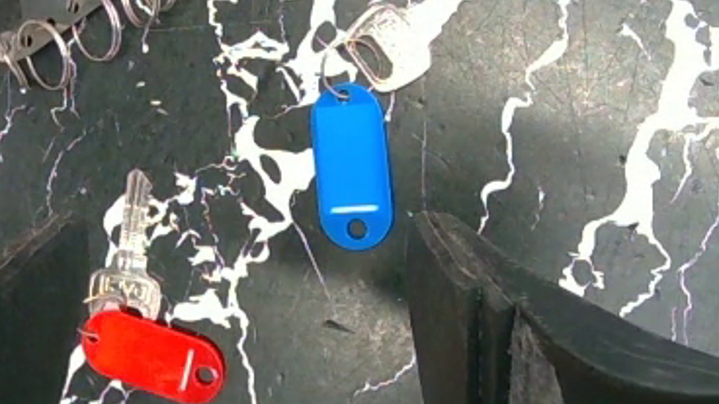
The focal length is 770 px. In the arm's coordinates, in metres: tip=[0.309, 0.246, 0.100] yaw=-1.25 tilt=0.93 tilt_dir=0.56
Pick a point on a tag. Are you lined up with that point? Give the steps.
Tag: pixel (348, 123)
Going straight down, the gripper lands at: (335, 200)
Gap right in the picture ≈ 0.004 m
Gap up in the picture ≈ 0.023 m
Picture right, in the arm's axes = (cos(yaw), sin(yaw)) = (cos(-1.25), sin(-1.25)) = (0.315, -0.949)
Picture up, in the arm's axes = (-sin(yaw), cos(yaw)) = (0.949, 0.315)
Move = gap right * picture right + gap up * picture up = 0.004 * (0.315, -0.949) + 0.023 * (0.949, 0.315) = (0.023, 0.003) m
New position = tip + move = (0.309, 0.246) + (0.023, 0.003) = (0.332, 0.249) m
Length of the move = sqrt(0.023^2 + 0.003^2) = 0.023 m
Lined up (within 0.02 m)? 0.023 >= 0.02, so no
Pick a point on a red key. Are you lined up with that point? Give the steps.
Red key: pixel (157, 358)
Going straight down, the gripper lands at: (335, 200)
Gap right in the picture ≈ -0.057 m
Gap up in the picture ≈ -0.052 m
Picture right, in the arm's axes = (cos(yaw), sin(yaw)) = (cos(-1.25), sin(-1.25)) = (0.315, -0.949)
Picture up, in the arm's axes = (-sin(yaw), cos(yaw)) = (0.949, 0.315)
Move = gap right * picture right + gap up * picture up = -0.057 * (0.315, -0.949) + (-0.052) * (0.949, 0.315) = (-0.067, 0.038) m
New position = tip + move = (0.309, 0.246) + (-0.067, 0.038) = (0.242, 0.284) m
Length of the move = sqrt((-0.067)^2 + 0.038^2) = 0.077 m
Lined up (within 0.02 m)? 0.077 >= 0.02, so no
